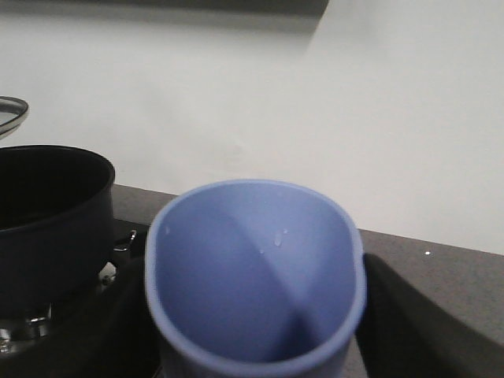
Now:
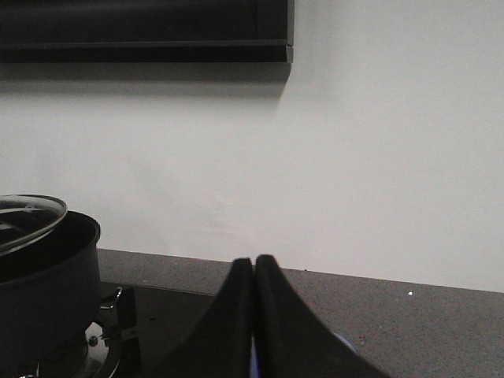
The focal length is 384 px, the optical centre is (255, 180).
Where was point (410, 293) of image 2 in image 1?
[427, 252]
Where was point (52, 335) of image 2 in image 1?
[65, 277]
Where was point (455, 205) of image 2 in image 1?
[489, 167]
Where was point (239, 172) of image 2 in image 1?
[260, 115]
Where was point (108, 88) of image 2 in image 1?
[122, 12]
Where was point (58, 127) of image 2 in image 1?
[70, 53]
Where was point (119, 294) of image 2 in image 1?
[132, 237]
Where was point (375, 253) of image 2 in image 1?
[395, 209]
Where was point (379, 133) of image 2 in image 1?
[419, 83]
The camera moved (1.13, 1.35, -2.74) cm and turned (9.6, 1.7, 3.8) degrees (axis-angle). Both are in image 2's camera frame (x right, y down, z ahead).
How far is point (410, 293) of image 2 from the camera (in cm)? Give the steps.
In image 1: (427, 252)
Lens distortion: small
Without the rotation = (427, 252) rotated by (-9.6, -1.7, -3.8) degrees = (427, 308)
Shift in x = 427 - 410 = 17 px
Pixels from centre = 427 - 255 = 172 px
Depth = (focal length · move right - pixels from centre · move ahead) / shift = (384 · 1.13 - 172 · (-2.74)) / 17 = (433.92 - (-471.28)) / 17 = 905.2 / 17 = 53.2 cm
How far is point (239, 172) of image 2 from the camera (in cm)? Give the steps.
In image 1: (260, 115)
Lens distortion: small
Without the rotation = (260, 115) rotated by (-9.6, -1.7, -3.8) degrees = (246, 180)
Shift in y = 180 - 172 = 8 px, too small to triangulate
Depth by eye ≈ 57.8 cm
